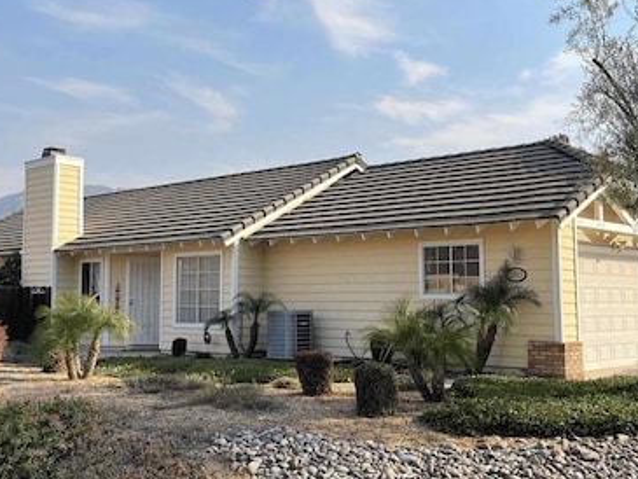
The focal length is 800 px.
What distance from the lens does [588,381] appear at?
12.3m

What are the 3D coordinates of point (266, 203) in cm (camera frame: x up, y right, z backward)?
(87, -128, -1944)

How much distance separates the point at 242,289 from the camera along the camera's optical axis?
1836cm

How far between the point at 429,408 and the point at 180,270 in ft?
35.1

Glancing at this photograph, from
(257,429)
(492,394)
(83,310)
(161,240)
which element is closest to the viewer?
(257,429)

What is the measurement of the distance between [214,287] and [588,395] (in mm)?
10285

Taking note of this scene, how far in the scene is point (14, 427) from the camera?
26.9ft

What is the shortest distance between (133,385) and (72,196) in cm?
1135

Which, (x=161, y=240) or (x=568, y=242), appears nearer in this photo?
(x=568, y=242)

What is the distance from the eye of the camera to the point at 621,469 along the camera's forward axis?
7879 millimetres

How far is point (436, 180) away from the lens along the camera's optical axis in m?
17.7

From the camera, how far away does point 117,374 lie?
14.5m

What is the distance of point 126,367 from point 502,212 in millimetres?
7672

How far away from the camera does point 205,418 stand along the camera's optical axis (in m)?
9.51

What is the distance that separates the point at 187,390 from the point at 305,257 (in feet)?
21.3

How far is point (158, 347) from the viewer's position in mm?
20616

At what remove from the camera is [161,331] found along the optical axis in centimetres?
1988

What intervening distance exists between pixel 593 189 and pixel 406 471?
901 cm

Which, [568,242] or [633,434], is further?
[568,242]

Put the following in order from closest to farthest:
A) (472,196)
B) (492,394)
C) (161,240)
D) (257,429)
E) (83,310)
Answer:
(257,429), (492,394), (83,310), (472,196), (161,240)

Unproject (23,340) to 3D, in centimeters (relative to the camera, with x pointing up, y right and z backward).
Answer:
(-277, -816, -2203)

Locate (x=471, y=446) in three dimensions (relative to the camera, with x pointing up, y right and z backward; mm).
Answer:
(-2107, 1543, -8400)

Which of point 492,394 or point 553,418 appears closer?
point 553,418
